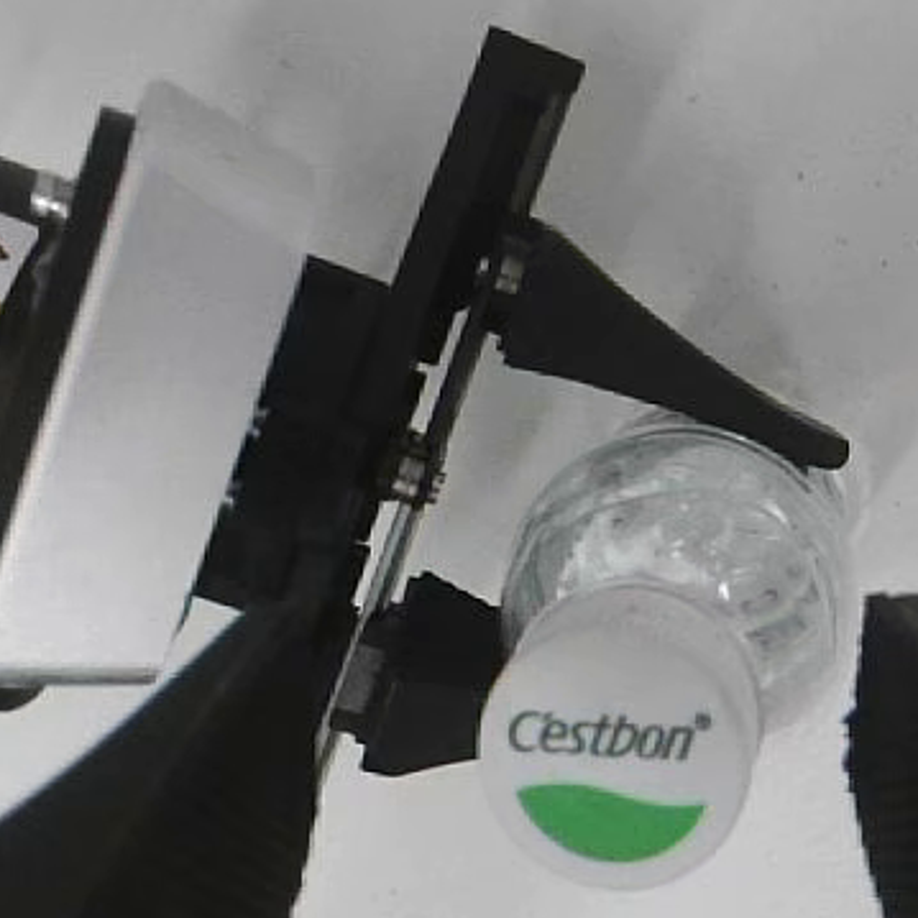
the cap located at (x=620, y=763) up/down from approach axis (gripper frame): down by 15 mm
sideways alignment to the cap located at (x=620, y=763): right by 4 mm
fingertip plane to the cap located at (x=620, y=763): 9 mm
